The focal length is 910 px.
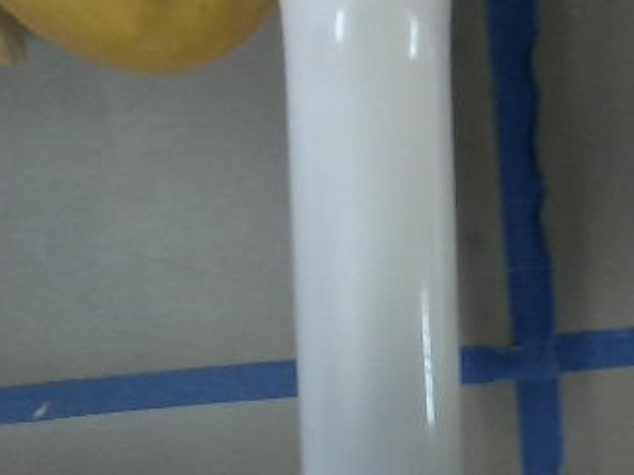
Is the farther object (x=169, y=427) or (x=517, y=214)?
(x=169, y=427)

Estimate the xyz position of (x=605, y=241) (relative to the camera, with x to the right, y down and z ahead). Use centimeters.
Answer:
(6.2, 0.1, 19.6)

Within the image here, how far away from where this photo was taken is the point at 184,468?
223 millimetres

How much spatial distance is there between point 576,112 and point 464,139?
0.023m

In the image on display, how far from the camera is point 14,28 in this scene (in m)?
0.174

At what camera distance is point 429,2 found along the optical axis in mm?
115

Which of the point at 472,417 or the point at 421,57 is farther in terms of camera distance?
the point at 472,417

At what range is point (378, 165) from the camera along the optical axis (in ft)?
0.377

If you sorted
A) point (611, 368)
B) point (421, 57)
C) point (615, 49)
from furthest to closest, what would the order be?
point (611, 368), point (615, 49), point (421, 57)

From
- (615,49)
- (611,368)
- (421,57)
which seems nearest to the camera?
(421,57)

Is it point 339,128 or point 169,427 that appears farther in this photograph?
point 169,427

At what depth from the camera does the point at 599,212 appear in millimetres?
194

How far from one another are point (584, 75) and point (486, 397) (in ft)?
0.251

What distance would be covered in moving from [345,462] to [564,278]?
96 millimetres

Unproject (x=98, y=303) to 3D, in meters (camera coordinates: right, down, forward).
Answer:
(-0.050, 0.015, 0.210)

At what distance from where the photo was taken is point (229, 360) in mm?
212

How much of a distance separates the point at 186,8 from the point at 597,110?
0.291ft

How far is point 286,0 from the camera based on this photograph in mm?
119

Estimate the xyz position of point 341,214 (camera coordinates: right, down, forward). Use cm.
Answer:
(0.3, -0.3, 11.7)

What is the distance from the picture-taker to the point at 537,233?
19.7 centimetres

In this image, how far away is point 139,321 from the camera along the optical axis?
0.691ft

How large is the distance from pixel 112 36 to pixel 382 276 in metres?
0.065

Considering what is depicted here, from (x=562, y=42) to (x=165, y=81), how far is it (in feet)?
0.268
